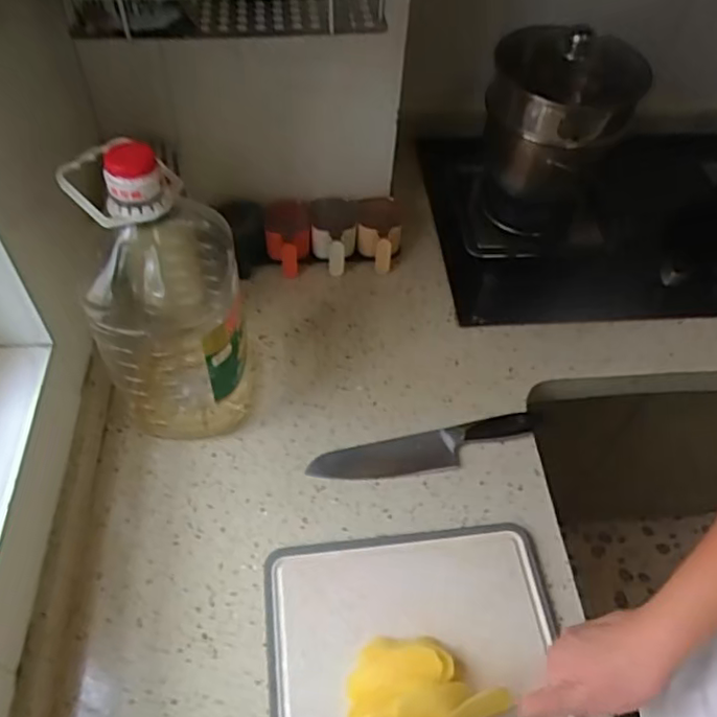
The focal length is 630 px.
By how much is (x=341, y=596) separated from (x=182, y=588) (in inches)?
6.47

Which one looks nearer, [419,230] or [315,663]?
[315,663]

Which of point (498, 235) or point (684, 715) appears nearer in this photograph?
point (684, 715)

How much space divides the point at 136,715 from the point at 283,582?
175 mm

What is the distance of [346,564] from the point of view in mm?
668

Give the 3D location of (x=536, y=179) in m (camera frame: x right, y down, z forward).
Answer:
(0.249, -0.251, 0.887)

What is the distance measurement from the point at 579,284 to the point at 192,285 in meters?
0.571

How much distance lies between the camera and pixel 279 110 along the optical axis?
0.776 meters

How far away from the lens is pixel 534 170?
2.862ft

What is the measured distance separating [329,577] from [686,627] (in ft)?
1.086

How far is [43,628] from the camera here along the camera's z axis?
58.4cm

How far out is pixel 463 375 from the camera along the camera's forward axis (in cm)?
83.3

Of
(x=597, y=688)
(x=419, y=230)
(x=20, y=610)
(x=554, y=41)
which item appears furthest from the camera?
(x=419, y=230)

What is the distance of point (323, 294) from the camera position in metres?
0.909

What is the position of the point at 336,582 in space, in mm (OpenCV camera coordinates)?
(-23, 232, 655)

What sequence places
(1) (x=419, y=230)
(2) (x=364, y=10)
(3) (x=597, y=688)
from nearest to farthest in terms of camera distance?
(3) (x=597, y=688), (2) (x=364, y=10), (1) (x=419, y=230)

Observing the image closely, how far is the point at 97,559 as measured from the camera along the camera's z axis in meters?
0.664

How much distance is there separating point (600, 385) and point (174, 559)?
578 mm

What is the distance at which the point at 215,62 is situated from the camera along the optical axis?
0.694m

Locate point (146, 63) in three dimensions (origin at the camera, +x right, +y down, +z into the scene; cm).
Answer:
(-23.8, -33.2, 71.2)

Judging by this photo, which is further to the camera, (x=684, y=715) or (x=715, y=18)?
(x=715, y=18)

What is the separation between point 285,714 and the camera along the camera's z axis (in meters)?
0.583

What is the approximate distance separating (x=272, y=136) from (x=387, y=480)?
46.9 cm
